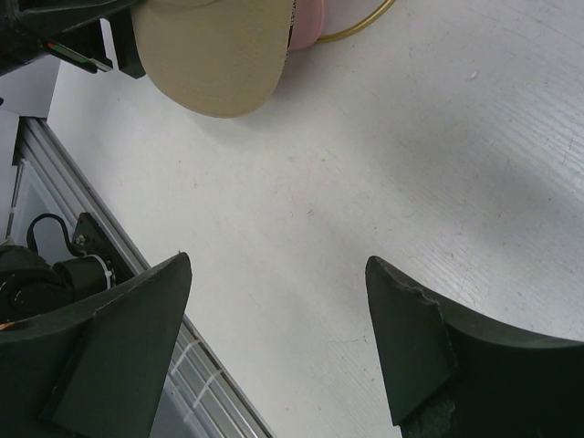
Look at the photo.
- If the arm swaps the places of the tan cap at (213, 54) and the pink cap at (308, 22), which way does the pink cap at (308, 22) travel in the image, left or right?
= left
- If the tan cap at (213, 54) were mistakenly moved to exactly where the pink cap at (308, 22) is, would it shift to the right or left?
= right
